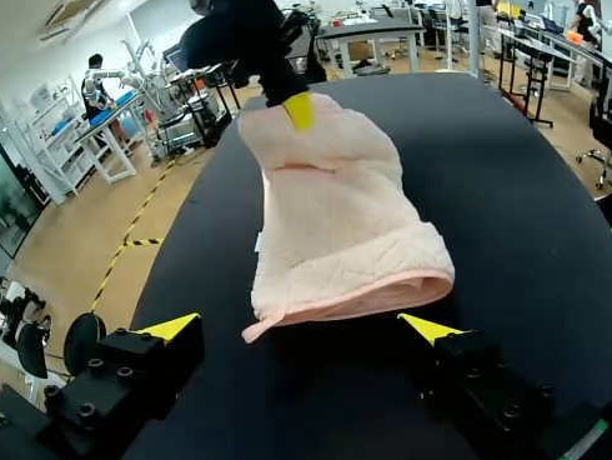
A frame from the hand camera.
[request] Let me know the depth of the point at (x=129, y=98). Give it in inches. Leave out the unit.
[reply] 92.5
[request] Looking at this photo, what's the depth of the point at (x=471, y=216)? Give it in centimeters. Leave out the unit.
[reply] 27.2
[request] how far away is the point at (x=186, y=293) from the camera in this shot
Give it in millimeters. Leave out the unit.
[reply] 294
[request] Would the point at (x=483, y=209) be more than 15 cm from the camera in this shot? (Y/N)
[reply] Y
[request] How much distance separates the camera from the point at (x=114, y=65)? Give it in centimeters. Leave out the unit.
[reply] 289.1
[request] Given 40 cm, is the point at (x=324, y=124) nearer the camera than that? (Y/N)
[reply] Y
